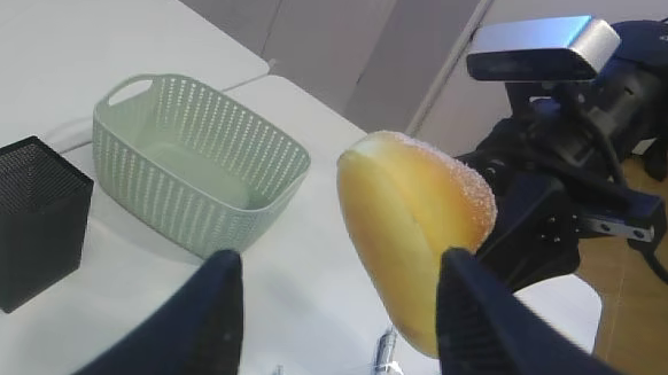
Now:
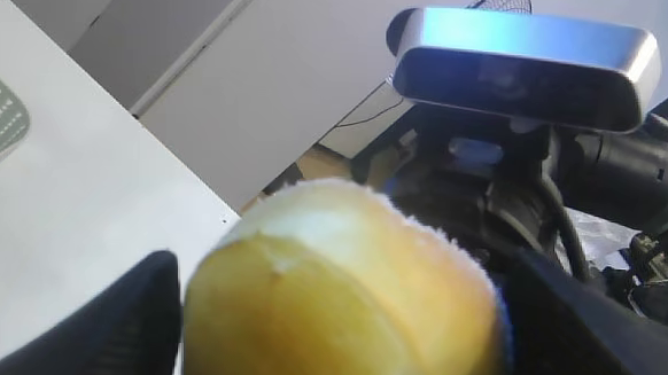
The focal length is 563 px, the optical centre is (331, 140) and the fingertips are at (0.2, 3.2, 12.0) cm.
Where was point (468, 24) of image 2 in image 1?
[501, 36]
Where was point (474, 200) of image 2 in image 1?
[519, 133]
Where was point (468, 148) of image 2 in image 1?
[541, 102]
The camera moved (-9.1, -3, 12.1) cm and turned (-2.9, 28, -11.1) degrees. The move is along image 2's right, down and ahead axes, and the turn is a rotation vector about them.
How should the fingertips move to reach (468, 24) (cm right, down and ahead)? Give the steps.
Same point in image 1: (501, 36)
Lens distortion: small
Corrected for the turn = (501, 36) rotated by (2.9, -28, 11.1) degrees = (241, 17)
Shift in x = 241 - 468 = -227 px
Pixels from centre = 241 - 331 = -90 px
Depth = (focal length * move right - pixels from centre * move ahead) / shift = (563 * (-9.1) - (-90) * 12.1) / (-227) = (-5123.3 - (-1089)) / (-227) = -4034.3 / (-227) = 17.8 cm
Right of the camera = (x - centre x) * depth / focal length = (468 - 331) * 17.8 / 563 = 4.3 cm
Down from the camera = (y - centre y) * depth / focal length = (24 - 140) * 17.8 / 563 = -3.7 cm
Offset = (right, down, depth) - fingertips = (4.3, -3.7, 17.8) - (0.2, 3.2, 12.0) = (4.1, -6.9, 5.8) cm
Would the fingertips close on that exact spot? no
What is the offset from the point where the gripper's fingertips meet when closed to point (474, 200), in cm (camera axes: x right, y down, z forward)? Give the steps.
Same point in image 1: (519, 133)
Lens distortion: small
Corrected for the turn = (519, 133) rotated by (2.9, -28, 11.1) degrees = (239, 113)
Shift in x = 239 - 474 = -235 px
Pixels from centre = 239 - 331 = -92 px
Depth = (focal length * move right - pixels from centre * move ahead) / shift = (563 * (-9.1) - (-92) * 12.1) / (-235) = (-5123.3 - (-1113.2)) / (-235) = -4010.1 / (-235) = 17.1 cm
Right of the camera = (x - centre x) * depth / focal length = (474 - 331) * 17.1 / 563 = 4.3 cm
Down from the camera = (y - centre y) * depth / focal length = (200 - 140) * 17.1 / 563 = 1.8 cm
Offset = (right, down, depth) - fingertips = (4.3, 1.8, 17.1) - (0.2, 3.2, 12.0) = (4.1, -1.4, 5.1) cm
Would the fingertips close on that exact spot? no
